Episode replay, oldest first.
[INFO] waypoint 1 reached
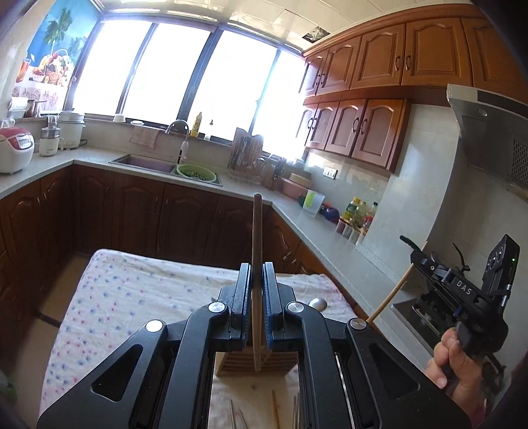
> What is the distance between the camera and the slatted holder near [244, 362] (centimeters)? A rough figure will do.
about 26 cm
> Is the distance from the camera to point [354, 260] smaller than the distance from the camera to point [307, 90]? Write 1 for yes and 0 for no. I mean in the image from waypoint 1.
1
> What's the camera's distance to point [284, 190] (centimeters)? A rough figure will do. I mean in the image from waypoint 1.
about 177 cm
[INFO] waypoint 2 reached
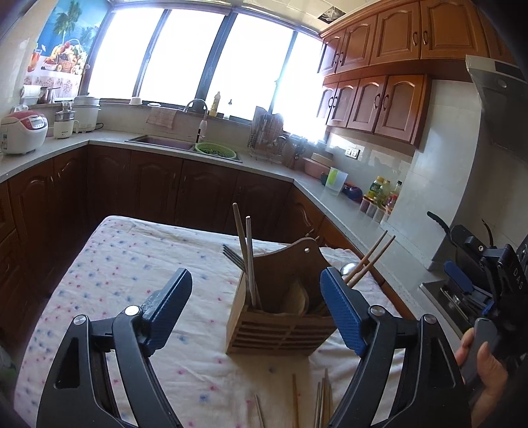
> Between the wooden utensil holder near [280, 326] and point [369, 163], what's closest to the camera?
the wooden utensil holder near [280, 326]
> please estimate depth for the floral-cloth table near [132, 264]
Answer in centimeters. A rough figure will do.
about 34 cm
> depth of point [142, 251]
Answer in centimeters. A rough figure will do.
about 39 cm
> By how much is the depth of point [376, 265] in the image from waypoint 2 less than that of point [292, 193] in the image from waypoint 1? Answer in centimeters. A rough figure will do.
113 cm
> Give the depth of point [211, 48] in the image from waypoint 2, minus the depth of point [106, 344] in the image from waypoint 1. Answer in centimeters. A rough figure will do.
113 cm
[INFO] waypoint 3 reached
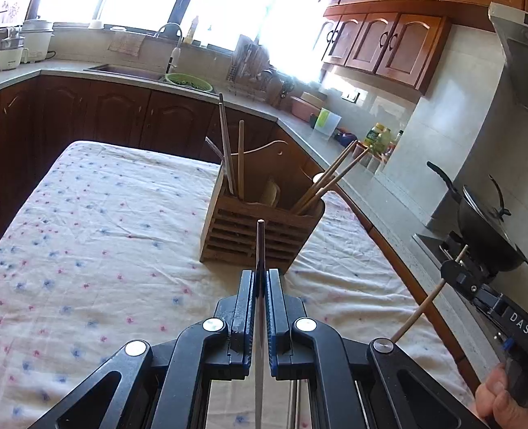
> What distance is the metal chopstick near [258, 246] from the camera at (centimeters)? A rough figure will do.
about 14 cm
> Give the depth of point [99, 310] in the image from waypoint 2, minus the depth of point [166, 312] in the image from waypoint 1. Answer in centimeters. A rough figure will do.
-15 cm
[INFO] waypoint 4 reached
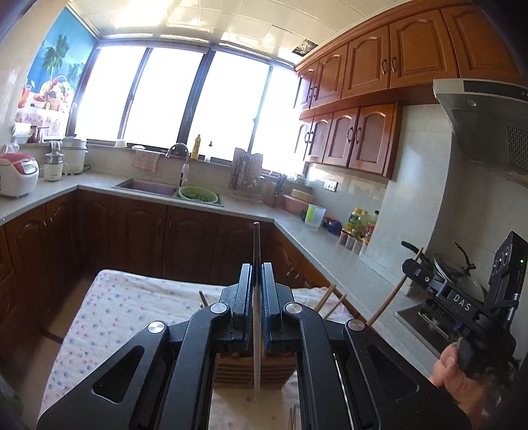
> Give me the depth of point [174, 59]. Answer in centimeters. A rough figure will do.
about 147 cm
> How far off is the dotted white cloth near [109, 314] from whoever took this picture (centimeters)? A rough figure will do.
about 34 cm
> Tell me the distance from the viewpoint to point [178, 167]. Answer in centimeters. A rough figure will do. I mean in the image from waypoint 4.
about 162 cm
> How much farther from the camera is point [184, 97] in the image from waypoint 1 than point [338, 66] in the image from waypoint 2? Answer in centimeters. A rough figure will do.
42 cm
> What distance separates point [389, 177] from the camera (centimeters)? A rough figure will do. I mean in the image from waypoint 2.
about 111 cm
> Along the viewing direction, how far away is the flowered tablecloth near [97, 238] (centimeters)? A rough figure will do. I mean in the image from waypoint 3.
about 30 cm
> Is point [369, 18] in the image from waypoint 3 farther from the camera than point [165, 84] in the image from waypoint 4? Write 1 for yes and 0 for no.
0
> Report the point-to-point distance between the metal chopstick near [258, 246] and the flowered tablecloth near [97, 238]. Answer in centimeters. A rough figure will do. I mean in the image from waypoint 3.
about 28 cm
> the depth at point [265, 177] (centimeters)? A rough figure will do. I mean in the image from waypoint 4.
about 168 cm
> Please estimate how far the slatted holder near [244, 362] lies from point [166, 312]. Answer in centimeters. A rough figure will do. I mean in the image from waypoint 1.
about 21 cm
